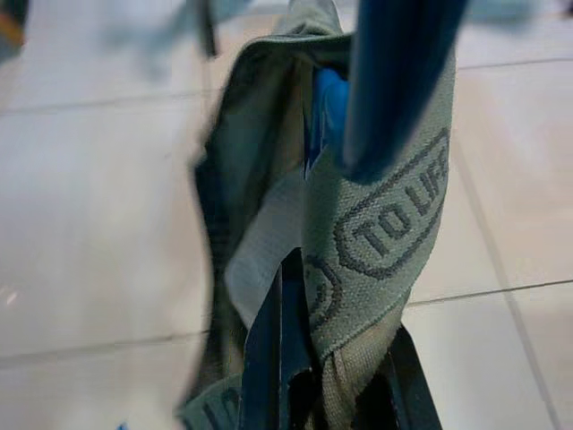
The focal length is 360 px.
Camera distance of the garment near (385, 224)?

Along the camera's viewing axis, the garment near (385, 224) is 6.8 centimeters out.

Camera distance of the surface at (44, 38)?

Along the camera's viewing axis, the surface at (44, 38) is 93.7 centimeters out.

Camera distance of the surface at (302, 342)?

Along the camera's viewing axis, the surface at (302, 342) is 6.7 centimeters out.

